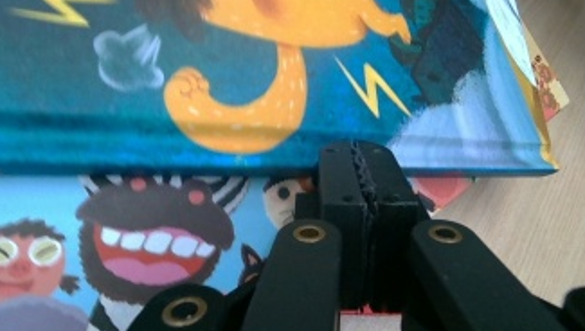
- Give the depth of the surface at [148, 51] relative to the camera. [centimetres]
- Approx. 9.5cm
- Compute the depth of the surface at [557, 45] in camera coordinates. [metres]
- Approx. 0.210m
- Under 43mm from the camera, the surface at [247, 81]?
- Nope
